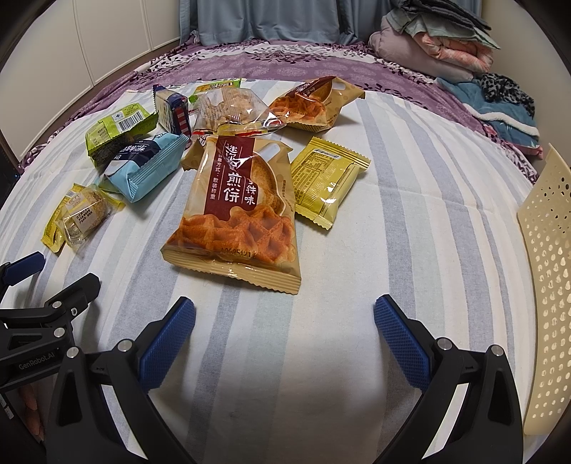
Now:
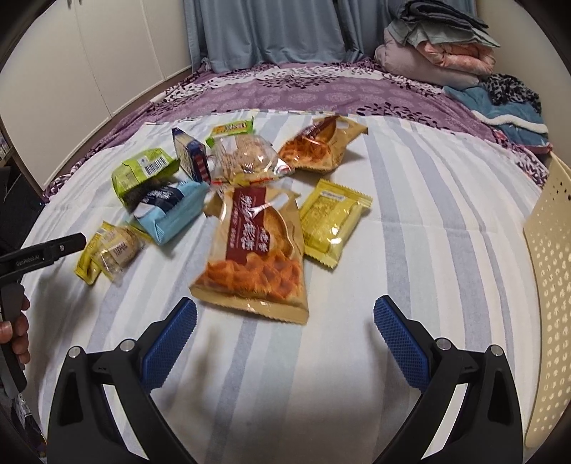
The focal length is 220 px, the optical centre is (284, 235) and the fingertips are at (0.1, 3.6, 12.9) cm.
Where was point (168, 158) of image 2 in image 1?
[145, 113]
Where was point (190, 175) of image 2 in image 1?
[168, 131]
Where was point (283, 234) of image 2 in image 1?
[272, 188]
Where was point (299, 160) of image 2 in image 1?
[290, 117]
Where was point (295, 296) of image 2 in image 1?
[286, 260]
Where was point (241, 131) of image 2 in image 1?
[227, 87]
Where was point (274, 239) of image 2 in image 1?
[263, 192]
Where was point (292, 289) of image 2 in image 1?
[282, 251]
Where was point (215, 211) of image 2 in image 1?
[195, 162]
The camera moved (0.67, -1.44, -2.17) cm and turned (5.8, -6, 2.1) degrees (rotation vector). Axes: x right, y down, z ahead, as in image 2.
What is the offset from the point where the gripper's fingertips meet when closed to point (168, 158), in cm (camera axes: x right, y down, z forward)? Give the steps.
In image 1: (145, 113)
Lens distortion: too large to triangulate
Estimated depth ~ 21.9 cm
Right of the camera ~ -13.5 cm
Down from the camera ~ -9.0 cm
From the fingertips = (right, down, depth) - fingertips = (-13.5, -9.0, 21.9) - (0.1, 3.6, 12.9) = (-13.6, -12.6, 9.0) cm
Between the fingers? no
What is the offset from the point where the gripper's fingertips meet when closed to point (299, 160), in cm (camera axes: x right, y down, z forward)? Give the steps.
In image 1: (290, 117)
Lens distortion: too large to triangulate
Estimated depth ~ 22.1 cm
Right of the camera ~ 1.6 cm
Down from the camera ~ -7.8 cm
From the fingertips = (right, down, depth) - fingertips = (1.6, -7.8, 22.1) - (0.1, 3.6, 12.9) = (1.5, -11.4, 9.2) cm
Between the fingers? no
